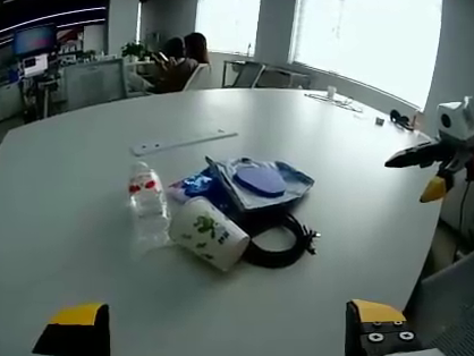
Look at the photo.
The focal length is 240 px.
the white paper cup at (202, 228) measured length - 0.09 m
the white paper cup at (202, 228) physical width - 0.06 m
